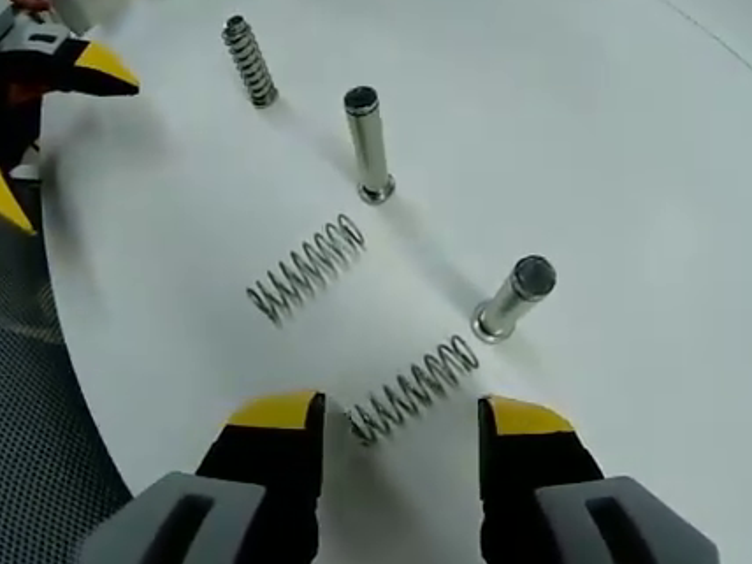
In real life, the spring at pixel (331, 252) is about 6 cm long.
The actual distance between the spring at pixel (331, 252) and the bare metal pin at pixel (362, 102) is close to 7 cm.
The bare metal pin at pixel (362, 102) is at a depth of 12 cm.
